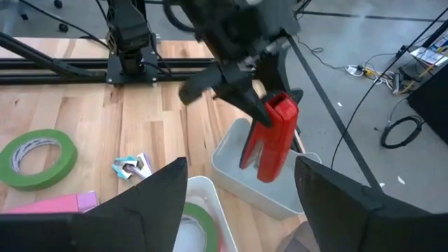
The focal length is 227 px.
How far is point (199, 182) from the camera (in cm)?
39.4
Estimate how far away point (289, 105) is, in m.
0.275
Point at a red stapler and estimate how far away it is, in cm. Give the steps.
Position in the image: (272, 137)
Edges: (250, 129), (291, 143)
Size in pixels = √((291 − 250)² + (143 − 129)²) = 43 px
Physical size ≈ 5.8 cm
Depth = focal length × physical size ÷ size in pixels = 227 × 5.8 ÷ 43 = 30.6 cm
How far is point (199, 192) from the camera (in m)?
0.415
